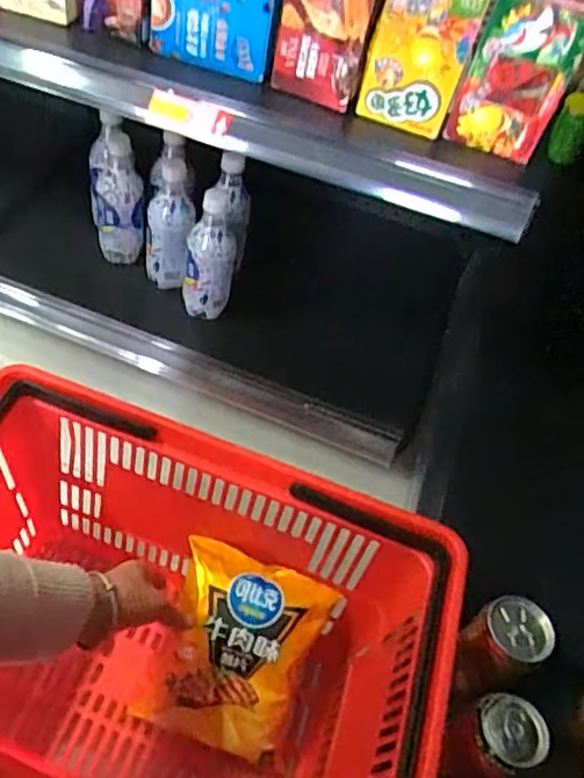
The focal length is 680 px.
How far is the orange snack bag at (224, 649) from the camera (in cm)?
70.5
